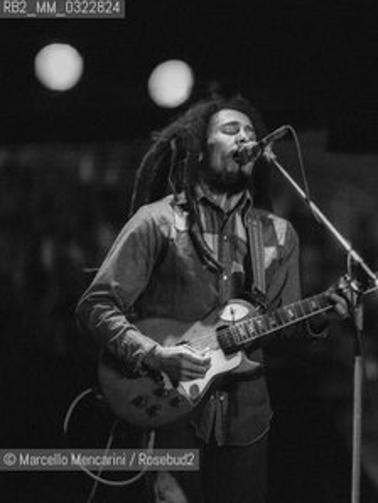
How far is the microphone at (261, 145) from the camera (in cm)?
844.5
